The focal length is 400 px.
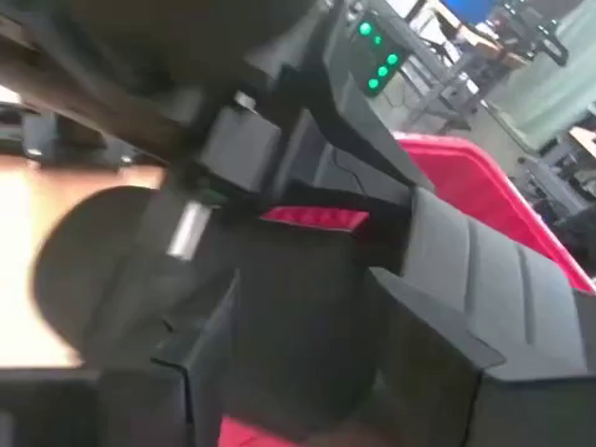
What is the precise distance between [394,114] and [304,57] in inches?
143.25

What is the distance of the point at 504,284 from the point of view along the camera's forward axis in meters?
0.154

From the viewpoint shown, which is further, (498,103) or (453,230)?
(498,103)

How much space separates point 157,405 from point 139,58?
0.318ft

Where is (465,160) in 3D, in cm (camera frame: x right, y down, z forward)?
(23.9, -9.0, 59.8)

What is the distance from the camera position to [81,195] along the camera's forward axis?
0.482 metres

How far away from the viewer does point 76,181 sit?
1.611 ft

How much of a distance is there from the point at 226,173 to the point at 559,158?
335.2 cm

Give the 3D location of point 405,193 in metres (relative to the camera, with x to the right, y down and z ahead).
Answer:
(0.043, -0.012, 0.165)

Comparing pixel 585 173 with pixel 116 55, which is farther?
pixel 585 173

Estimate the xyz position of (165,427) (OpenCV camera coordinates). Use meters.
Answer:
(-0.016, 0.025, 0.049)

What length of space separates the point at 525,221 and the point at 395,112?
327.3cm

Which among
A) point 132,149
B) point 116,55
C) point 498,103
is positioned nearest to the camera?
point 116,55

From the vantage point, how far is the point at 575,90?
401.5 centimetres

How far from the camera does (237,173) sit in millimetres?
119

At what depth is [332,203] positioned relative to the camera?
157 millimetres

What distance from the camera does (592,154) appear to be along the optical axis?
253.3 cm

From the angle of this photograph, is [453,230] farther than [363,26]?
No

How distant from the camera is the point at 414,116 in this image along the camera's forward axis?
357.7cm

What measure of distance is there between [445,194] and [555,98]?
4334 millimetres

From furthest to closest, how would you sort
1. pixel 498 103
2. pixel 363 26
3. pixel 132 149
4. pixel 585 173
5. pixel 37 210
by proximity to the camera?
pixel 498 103, pixel 363 26, pixel 585 173, pixel 132 149, pixel 37 210

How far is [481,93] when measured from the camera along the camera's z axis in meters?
3.801

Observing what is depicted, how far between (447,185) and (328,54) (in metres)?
0.542
